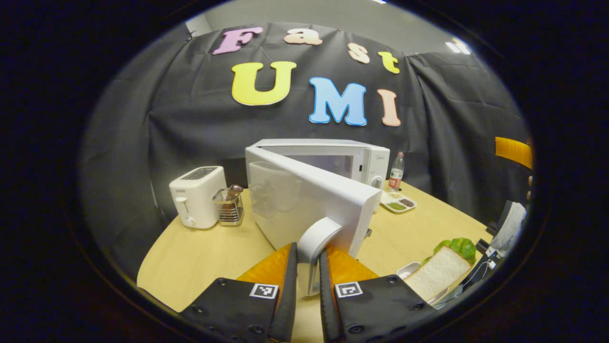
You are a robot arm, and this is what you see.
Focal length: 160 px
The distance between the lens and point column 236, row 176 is 76.2 cm.
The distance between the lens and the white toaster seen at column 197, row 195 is 37.6 cm.
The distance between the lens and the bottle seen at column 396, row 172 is 70.0 cm.
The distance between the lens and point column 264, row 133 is 73.8 cm.
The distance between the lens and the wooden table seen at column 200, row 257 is 28.6 cm.
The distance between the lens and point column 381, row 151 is 45.4 cm.
